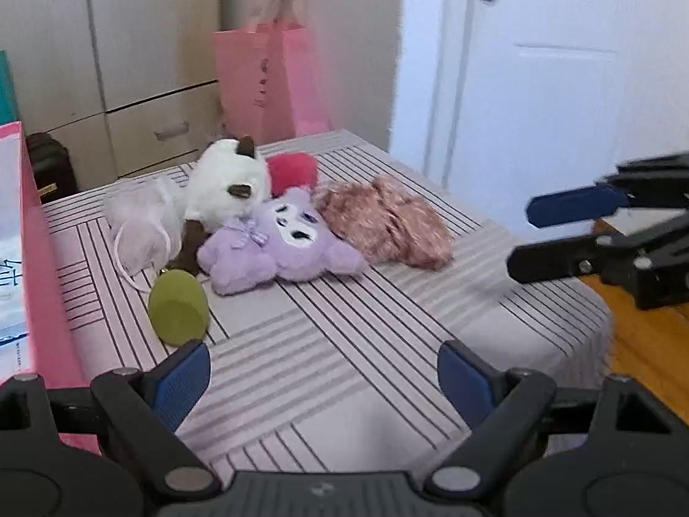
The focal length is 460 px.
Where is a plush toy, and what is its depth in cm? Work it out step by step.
Position in the image: (284, 240)
Opposite edges: (198, 250), (329, 230)
Span in the image = sqrt((329 - 198)**2 + (250 - 230)**2) = 133 px
Real span ~ 9.8 cm
Depth = focal length * real span / span in the image = 460 * 9.8 / 133 = 33.9 cm
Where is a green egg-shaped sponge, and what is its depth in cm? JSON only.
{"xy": [176, 300], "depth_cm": 26.7}
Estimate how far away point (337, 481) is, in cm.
5.9
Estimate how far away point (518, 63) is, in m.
0.81
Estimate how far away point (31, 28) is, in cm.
79.2
